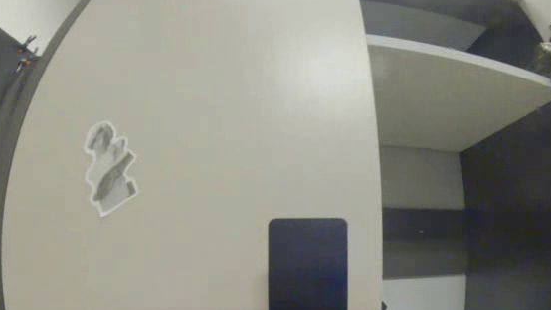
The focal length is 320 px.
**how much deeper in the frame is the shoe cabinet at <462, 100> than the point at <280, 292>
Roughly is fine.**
23 cm

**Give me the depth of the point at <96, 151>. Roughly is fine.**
18 cm

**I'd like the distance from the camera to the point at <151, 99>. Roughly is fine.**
20 cm

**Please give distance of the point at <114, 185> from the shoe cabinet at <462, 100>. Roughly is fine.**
37 cm

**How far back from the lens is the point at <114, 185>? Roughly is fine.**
17 cm

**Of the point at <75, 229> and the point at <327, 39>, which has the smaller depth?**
the point at <75, 229>

